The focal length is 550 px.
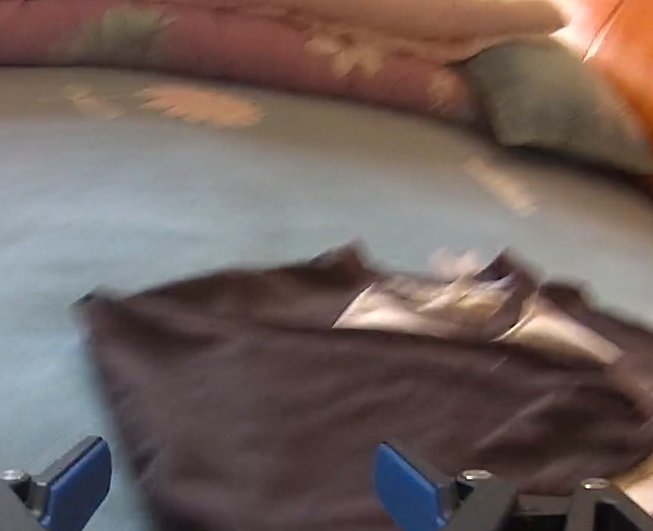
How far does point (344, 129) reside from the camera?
69.9cm

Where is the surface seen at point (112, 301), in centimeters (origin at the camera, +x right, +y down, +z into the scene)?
(-11.1, 1.8, 26.9)

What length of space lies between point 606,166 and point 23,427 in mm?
1056

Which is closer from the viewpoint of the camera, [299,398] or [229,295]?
[299,398]

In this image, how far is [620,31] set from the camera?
107.5 cm

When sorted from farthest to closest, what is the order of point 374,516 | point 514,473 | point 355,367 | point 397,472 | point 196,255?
point 196,255 > point 355,367 > point 514,473 > point 374,516 > point 397,472

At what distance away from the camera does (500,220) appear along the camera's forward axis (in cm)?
59.0

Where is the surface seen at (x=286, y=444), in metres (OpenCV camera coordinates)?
(-0.017, 0.082, 0.243)

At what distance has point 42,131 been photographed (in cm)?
45.7

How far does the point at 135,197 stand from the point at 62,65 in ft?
1.31

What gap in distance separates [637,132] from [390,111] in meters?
0.55

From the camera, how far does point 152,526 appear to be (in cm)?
18.6

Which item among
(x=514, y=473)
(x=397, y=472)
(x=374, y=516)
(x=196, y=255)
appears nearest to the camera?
(x=397, y=472)

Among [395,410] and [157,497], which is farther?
[395,410]

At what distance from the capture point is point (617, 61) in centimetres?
107.5

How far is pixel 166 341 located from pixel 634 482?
0.30 m

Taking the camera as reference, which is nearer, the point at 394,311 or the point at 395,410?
the point at 395,410

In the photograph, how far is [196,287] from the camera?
1.017ft

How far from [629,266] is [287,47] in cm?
56.3

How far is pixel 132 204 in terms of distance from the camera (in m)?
0.39

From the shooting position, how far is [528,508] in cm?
8.9

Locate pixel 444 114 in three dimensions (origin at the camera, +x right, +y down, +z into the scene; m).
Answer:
(0.206, -0.258, 0.901)

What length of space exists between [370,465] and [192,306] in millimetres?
133
